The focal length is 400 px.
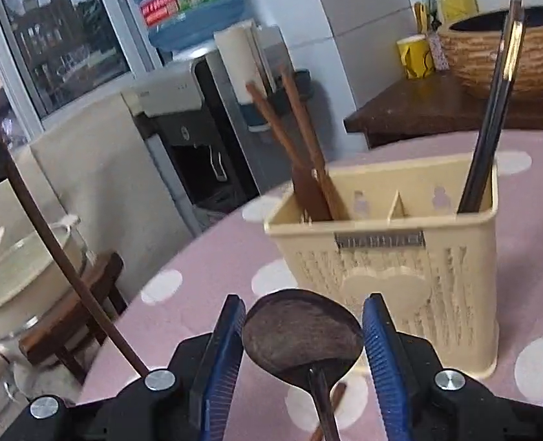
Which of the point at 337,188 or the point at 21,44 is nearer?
the point at 337,188

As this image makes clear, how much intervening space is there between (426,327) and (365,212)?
96 millimetres

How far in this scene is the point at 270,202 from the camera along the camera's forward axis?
65.1cm

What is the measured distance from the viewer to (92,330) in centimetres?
61.8

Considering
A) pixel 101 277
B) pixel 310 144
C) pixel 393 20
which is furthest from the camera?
pixel 393 20

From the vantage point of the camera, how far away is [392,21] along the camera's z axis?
971 millimetres

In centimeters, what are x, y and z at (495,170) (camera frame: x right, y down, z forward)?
(13.2, -2.9, 20.7)

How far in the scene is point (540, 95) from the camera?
57.9 cm

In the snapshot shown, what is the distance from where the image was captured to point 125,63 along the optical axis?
3.552 feet

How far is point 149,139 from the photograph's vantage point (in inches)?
43.97

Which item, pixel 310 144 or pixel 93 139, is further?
pixel 93 139

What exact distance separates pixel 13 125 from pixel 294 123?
787 millimetres

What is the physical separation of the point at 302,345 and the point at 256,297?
342 millimetres

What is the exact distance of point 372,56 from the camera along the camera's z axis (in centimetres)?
93.7

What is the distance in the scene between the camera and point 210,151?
3.306 ft

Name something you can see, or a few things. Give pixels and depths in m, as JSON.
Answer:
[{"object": "metal spoon", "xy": [303, 337], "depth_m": 0.117}]

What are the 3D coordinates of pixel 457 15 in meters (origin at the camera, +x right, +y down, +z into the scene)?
(0.490, -0.550, 0.876)

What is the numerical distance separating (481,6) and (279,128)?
0.97 m
